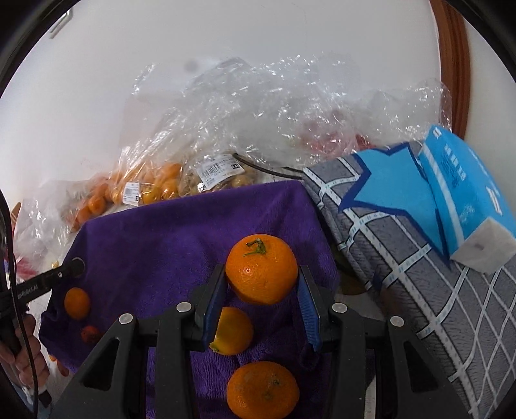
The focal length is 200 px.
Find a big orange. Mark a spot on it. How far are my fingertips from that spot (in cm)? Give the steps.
Where the fingertips would meet: at (263, 273), depth: about 12.9 cm
Big orange: at (260, 264), depth: about 10.1 cm
Forward = object depth - fingertip depth = 10.1 - 12.9 = -2.8 cm
Right of the fingertips: about -0.2 cm
Down from the fingertips: about -1.3 cm
Total distance = sqrt(forward^2 + right^2 + down^2) = sqrt((-2.8)^2 + (-0.2)^2 + (-1.3)^2) = 3.1 cm
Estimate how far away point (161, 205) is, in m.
0.21
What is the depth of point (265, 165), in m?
0.23
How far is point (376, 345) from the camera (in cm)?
6.0
